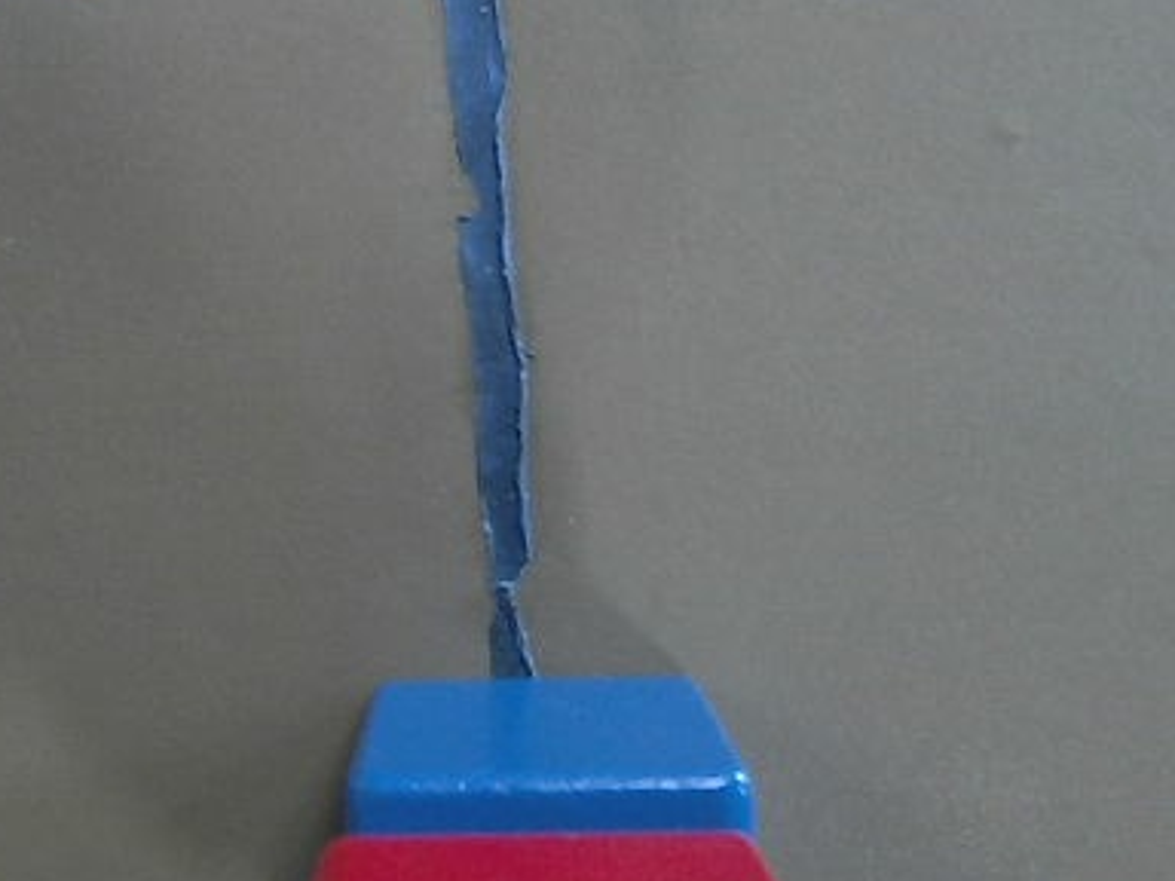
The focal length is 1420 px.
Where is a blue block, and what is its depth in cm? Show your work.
Location: (484, 754)
Opposite edges: (355, 757), (735, 753)
Span in the image = sqrt((735 - 355)^2 + (757 - 753)^2) = 380 px
True span: about 4.8 cm
Distance = focal length * true span / span in the image = 1420 * 4.8 / 380 = 17.9 cm
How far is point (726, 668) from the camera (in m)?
0.222
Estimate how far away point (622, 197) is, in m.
0.220
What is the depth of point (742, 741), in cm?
22.2
